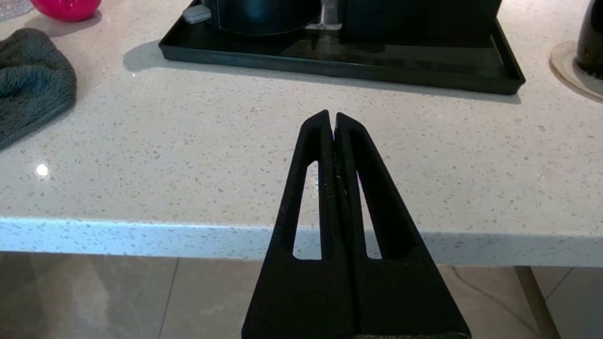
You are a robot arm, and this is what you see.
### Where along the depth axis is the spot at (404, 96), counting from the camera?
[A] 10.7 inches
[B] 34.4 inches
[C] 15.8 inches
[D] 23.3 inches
[C] 15.8 inches

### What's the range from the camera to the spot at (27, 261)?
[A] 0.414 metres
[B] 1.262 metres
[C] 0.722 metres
[B] 1.262 metres

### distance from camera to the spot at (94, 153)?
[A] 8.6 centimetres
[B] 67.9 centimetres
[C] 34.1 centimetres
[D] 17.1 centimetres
[C] 34.1 centimetres

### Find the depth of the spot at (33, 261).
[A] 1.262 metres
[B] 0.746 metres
[A] 1.262 metres

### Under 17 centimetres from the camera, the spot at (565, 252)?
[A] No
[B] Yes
[A] No

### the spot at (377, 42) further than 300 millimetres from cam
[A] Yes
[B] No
[A] Yes

